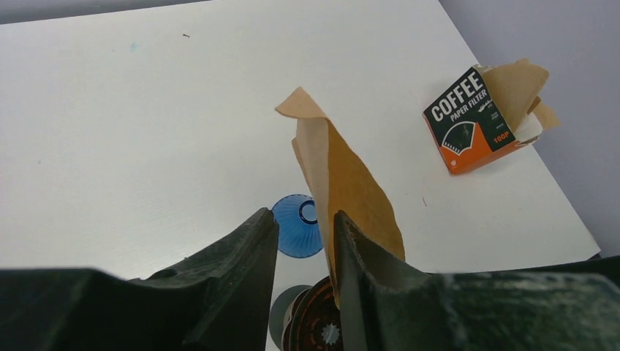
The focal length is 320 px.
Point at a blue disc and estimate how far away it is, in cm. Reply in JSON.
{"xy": [300, 244], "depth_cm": 43.7}
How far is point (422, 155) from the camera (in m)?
0.569
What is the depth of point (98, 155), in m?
0.439
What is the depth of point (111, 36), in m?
0.504
